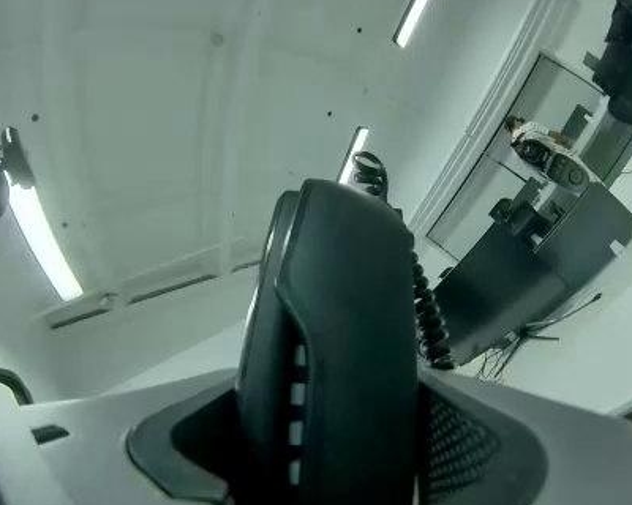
[request] Tell me the distance from the camera to the spot at pixel x=406, y=204. (Unit: cm) Answer in a sentence.
[reply] Relative to the camera, the spot at pixel x=406, y=204 sits at a depth of 391 centimeters.
[request] How far apart, point to point, are the spot at pixel x=264, y=196 and the spot at pixel x=171, y=366? (Unit: cm) Answer in a sentence.
[reply] From the spot at pixel x=264, y=196 to the spot at pixel x=171, y=366 it is 238 centimeters.
[request] Range to the spot at pixel x=463, y=111? (Unit: cm) Answer in a sentence.
[reply] In this image, the depth of the spot at pixel x=463, y=111 is roughly 275 centimeters.
[request] I'm wondering how far the spot at pixel x=463, y=111 is from the spot at pixel x=319, y=56. (Unit: cm) Answer in a sentence.
[reply] The spot at pixel x=319, y=56 and the spot at pixel x=463, y=111 are 214 centimeters apart.
[request] What's the depth to the spot at pixel x=319, y=56? (Unit: cm) Answer in a sentence.
[reply] The spot at pixel x=319, y=56 has a depth from the camera of 211 centimeters.
[request] camera to the spot at pixel x=354, y=141 distance pls
(Unit: cm) Answer in a sentence.
[reply] The photo places the spot at pixel x=354, y=141 at a depth of 259 centimeters.
[request] What's the length of the vector from the spot at pixel x=215, y=51 to the spot at pixel x=354, y=141? (Unit: cm) Answer in a sentence.
[reply] As the crow flies, the spot at pixel x=215, y=51 to the spot at pixel x=354, y=141 is 168 centimeters.
